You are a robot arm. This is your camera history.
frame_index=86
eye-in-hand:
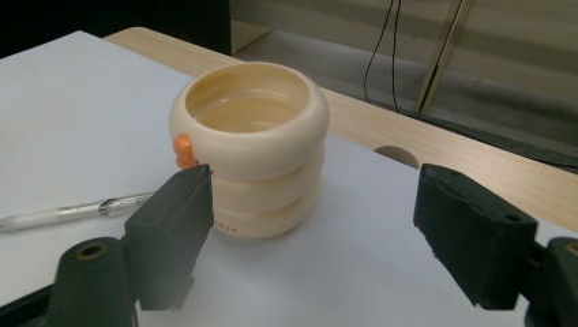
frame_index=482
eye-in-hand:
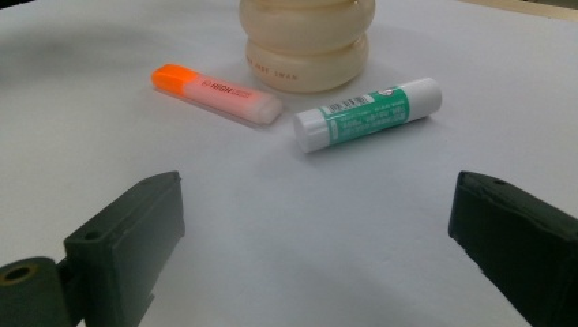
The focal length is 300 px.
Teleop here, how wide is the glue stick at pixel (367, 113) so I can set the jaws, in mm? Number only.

24

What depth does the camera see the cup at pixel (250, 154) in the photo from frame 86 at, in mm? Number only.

165

